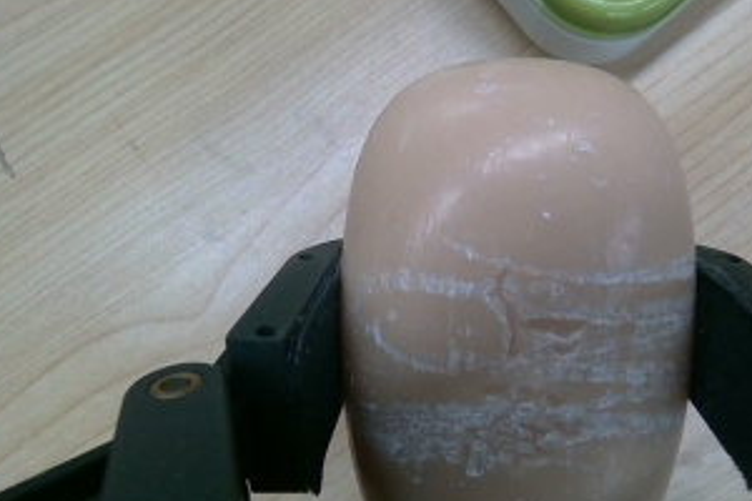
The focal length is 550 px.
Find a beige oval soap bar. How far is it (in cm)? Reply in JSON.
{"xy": [520, 266], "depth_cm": 6.6}
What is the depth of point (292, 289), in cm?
7.7
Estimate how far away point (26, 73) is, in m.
0.16
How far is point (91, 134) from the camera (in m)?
0.16
